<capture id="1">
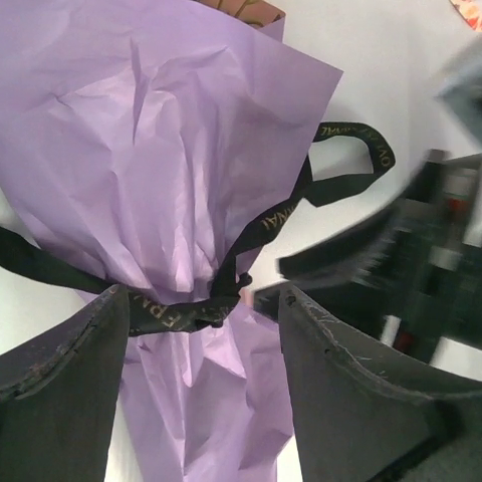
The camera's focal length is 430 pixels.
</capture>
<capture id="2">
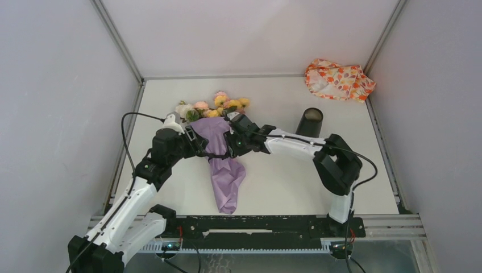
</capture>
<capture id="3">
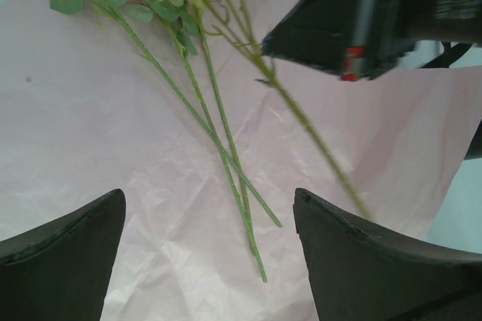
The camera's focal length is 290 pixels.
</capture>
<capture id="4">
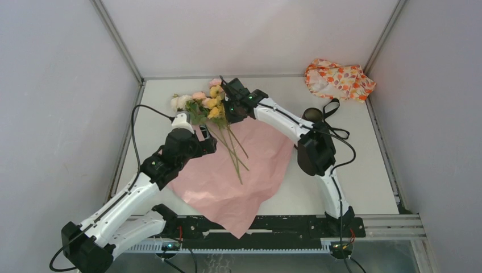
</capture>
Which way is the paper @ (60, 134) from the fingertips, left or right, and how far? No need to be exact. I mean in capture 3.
Should be 147 mm to the left.
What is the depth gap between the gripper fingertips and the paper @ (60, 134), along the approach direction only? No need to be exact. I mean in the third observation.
120 mm.
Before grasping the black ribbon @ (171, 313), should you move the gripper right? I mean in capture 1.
No.
